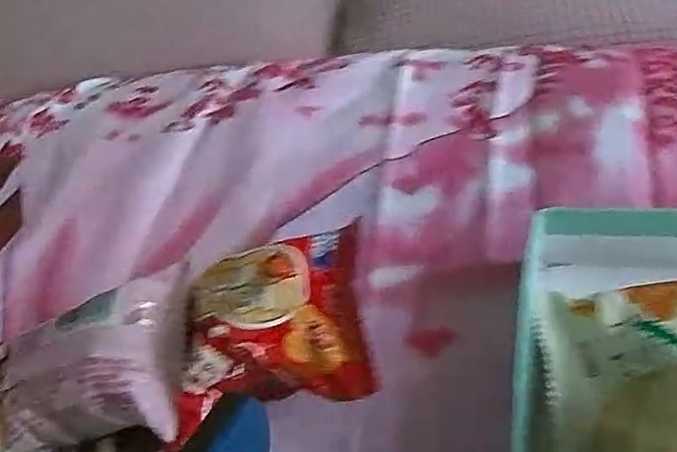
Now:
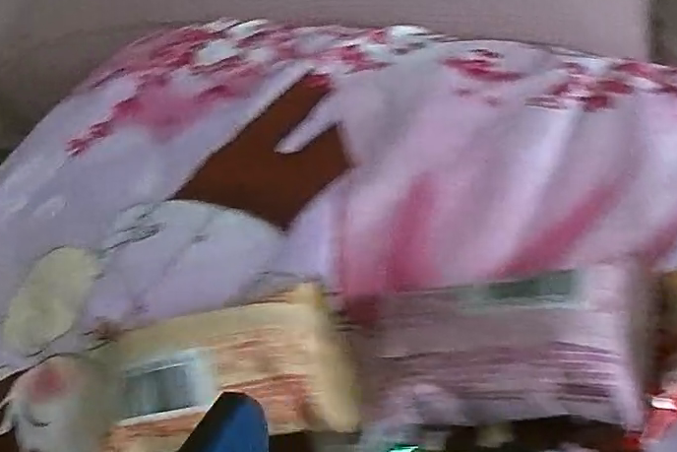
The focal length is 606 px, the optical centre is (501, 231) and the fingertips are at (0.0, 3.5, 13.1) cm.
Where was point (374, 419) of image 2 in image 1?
[6, 446]
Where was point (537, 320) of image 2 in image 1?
[83, 340]
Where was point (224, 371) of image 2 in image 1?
out of view
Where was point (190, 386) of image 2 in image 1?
out of view
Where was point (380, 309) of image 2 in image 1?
[11, 350]
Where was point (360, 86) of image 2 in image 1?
[42, 148]
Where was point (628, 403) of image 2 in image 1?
[149, 405]
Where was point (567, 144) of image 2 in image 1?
[187, 162]
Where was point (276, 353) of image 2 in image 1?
out of view
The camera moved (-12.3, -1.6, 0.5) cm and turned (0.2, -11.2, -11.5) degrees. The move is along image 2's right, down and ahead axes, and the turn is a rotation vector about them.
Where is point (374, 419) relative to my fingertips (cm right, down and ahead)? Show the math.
In image 1: (6, 446)
Lens distortion: too large to triangulate
Depth by eye ~ 19.2 cm
Right of the camera ~ -4.2 cm
Down from the camera ~ 6.3 cm
From the fingertips = (right, down, depth) - fingertips = (-4.2, 6.3, 19.2) - (0.0, 3.5, 13.1) = (-4.2, 2.8, 6.1) cm
Between the fingers? no
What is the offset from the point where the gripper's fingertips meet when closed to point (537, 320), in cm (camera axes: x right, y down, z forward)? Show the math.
In image 1: (83, 340)
Lens distortion: too large to triangulate
Depth by eye ~ 18.3 cm
Right of the camera = (x - centre x) * depth / focal length = (537 - 501) * 18.3 / 606 = 1.1 cm
Down from the camera = (y - centre y) * depth / focal length = (320 - 231) * 18.3 / 606 = 2.7 cm
From the fingertips = (right, down, depth) - fingertips = (1.1, 2.7, 18.3) - (0.0, 3.5, 13.1) = (1.1, -0.8, 5.2) cm
Between the fingers? no
